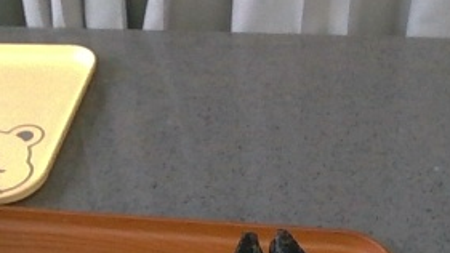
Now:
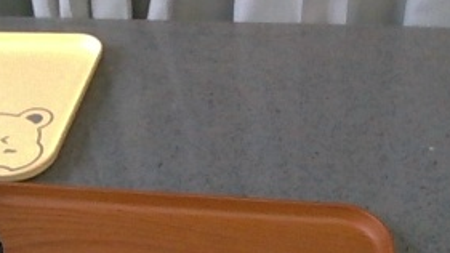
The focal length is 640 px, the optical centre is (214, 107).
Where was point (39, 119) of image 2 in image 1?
[29, 136]
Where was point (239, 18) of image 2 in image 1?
[237, 28]
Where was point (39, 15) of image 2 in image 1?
[31, 24]
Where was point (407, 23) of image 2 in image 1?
[410, 33]
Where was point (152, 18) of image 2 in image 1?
[148, 28]
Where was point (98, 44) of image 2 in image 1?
[91, 55]
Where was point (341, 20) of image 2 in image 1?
[343, 30]
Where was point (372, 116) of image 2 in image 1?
[375, 132]
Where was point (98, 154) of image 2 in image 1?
[90, 174]
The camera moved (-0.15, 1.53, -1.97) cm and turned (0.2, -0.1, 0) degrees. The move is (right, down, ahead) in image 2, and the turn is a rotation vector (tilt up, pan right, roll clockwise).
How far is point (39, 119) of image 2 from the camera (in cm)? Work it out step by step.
In image 1: (29, 136)
Lens distortion: small
Corrected for the turn = (29, 136) rotated by (-0.2, 0.1, 0) degrees = (30, 138)
Shift in y = 138 - 119 = 19 px
Pixels from centre = 138 - 107 = 31 px
Depth = (focal length * move down - pixels from centre * move ahead) / shift = (640 * 1.53 - 31 * (-1.97)) / 19 = (979.2 - (-61.07)) / 19 = 1040.27 / 19 = 54.8 cm
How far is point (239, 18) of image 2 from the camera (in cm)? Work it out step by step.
In image 1: (237, 28)
Lens distortion: small
Corrected for the turn = (237, 28) rotated by (-0.2, 0.1, 0) degrees = (238, 30)
Shift in y = 30 - 18 = 12 px
Pixels from centre = 30 - 107 = -77 px
Depth = (focal length * move down - pixels from centre * move ahead) / shift = (640 * 1.53 - (-77) * (-1.97)) / 12 = (979.2 - 151.69) / 12 = 827.51 / 12 = 69.0 cm
